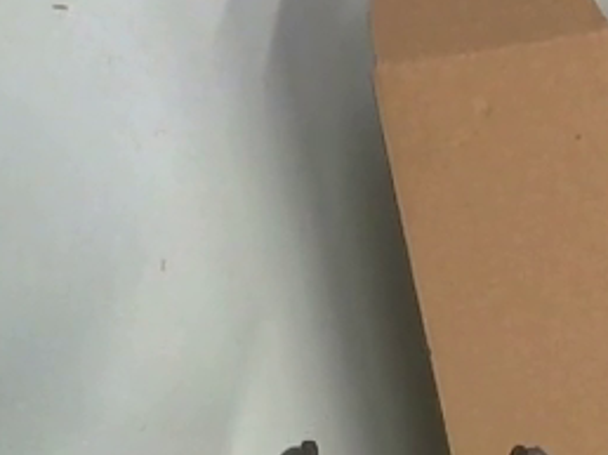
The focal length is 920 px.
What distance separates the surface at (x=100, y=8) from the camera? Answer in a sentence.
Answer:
The camera is separated from the surface at (x=100, y=8) by 8.2 inches.
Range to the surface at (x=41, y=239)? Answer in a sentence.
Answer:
The z-distance from the camera to the surface at (x=41, y=239) is 7.6 inches.
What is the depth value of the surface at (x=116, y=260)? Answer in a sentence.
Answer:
As far as I can tell, the surface at (x=116, y=260) is 7.9 inches from the camera.
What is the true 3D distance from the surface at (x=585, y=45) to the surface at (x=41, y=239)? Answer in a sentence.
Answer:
Measured point to point, the surface at (x=585, y=45) and the surface at (x=41, y=239) are 4.6 inches apart.
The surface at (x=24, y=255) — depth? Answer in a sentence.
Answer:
The z-distance from the camera to the surface at (x=24, y=255) is 7.4 inches.
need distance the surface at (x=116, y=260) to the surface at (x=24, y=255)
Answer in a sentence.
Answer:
The distance from the surface at (x=116, y=260) to the surface at (x=24, y=255) is 0.8 inches.
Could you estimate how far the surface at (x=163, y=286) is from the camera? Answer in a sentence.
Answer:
The camera depth at the surface at (x=163, y=286) is 8.1 inches.
